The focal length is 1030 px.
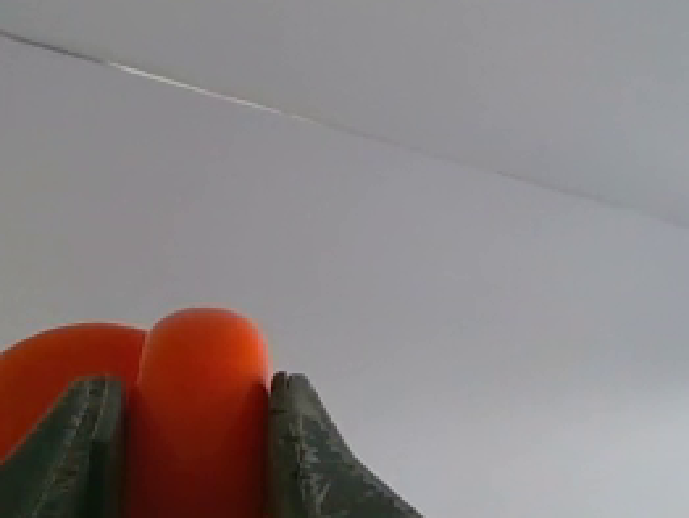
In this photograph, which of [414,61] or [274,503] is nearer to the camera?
[274,503]

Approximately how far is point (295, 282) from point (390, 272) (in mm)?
86

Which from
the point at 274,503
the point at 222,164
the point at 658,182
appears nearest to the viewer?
the point at 274,503

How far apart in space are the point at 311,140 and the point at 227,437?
77.9cm

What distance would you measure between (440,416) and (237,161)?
273 mm

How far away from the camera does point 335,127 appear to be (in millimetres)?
917

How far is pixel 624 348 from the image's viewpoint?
0.935 meters

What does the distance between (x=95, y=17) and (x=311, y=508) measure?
2.524 feet

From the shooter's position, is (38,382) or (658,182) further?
(658,182)

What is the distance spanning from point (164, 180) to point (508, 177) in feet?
1.051

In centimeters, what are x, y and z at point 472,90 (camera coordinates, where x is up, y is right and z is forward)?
(13.7, 10.2, 84.0)

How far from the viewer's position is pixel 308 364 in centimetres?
83.2

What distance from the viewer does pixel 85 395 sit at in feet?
0.416

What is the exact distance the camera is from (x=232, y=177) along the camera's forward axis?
0.869 meters

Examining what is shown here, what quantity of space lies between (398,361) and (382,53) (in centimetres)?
25.1

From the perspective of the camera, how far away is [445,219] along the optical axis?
92.1 centimetres

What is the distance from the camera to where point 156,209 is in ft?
2.740

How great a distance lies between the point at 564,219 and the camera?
3.147 ft

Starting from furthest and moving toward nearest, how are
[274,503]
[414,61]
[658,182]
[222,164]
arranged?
[658,182] → [222,164] → [414,61] → [274,503]

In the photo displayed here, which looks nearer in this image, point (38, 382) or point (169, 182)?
point (38, 382)

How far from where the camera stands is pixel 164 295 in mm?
811

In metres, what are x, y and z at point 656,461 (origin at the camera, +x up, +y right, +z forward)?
(-0.173, 0.265, 0.910)

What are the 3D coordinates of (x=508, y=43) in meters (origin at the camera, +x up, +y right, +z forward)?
(0.163, 0.122, 0.779)
